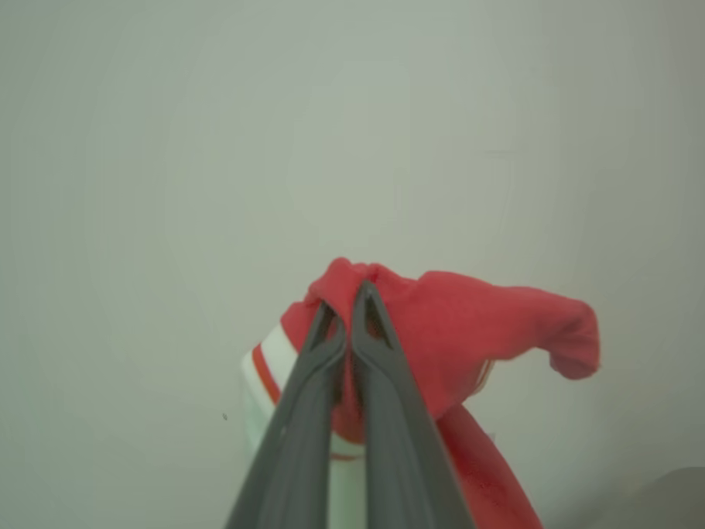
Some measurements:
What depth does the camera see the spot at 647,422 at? 67.0 cm.
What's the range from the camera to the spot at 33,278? 34.8 cm.
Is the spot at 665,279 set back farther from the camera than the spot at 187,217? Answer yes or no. Yes.
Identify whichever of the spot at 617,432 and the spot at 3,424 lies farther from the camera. The spot at 617,432.
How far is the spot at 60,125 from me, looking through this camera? 35.6 cm.
